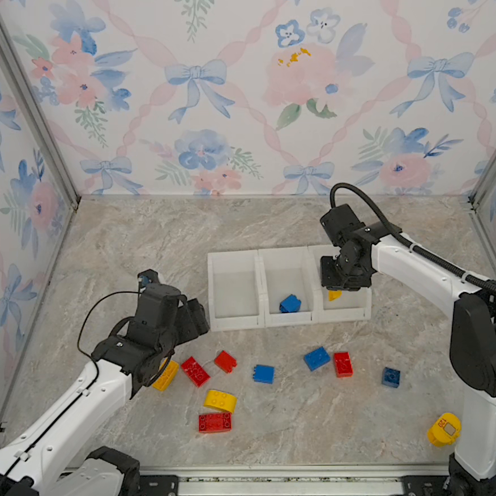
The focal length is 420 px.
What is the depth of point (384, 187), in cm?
125.7
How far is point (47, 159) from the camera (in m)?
1.119
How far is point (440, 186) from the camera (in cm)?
124.4
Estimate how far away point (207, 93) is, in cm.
102.3
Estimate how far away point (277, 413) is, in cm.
85.3
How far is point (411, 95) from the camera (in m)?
1.023
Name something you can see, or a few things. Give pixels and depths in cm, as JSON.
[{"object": "yellow printed lego piece", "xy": [444, 432], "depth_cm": 80.1}, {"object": "long red lego brick", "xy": [196, 372], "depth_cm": 88.9}, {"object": "dark blue lego brick", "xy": [391, 377], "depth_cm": 88.2}, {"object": "small red lego brick", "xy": [223, 359], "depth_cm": 91.7}, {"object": "blue lego brick", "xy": [261, 373], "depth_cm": 90.7}, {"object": "red lego brick", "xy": [342, 360], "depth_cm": 91.1}]
